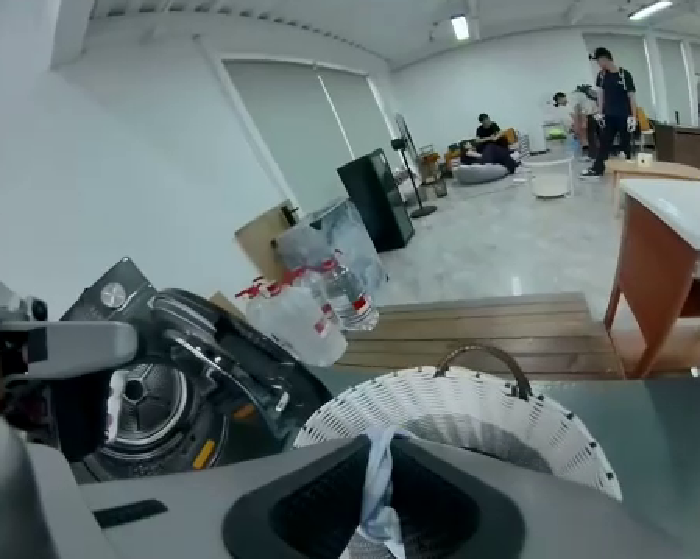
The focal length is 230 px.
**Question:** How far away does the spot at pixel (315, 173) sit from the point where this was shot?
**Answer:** 104.9 in

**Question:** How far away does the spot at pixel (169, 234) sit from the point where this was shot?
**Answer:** 50.5 in

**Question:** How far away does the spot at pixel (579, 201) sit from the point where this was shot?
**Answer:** 72.1 in

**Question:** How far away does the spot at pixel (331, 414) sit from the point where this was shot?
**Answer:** 14.4 in

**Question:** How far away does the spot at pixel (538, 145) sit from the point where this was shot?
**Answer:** 146.8 in

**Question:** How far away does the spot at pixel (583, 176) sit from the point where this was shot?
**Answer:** 91.7 in

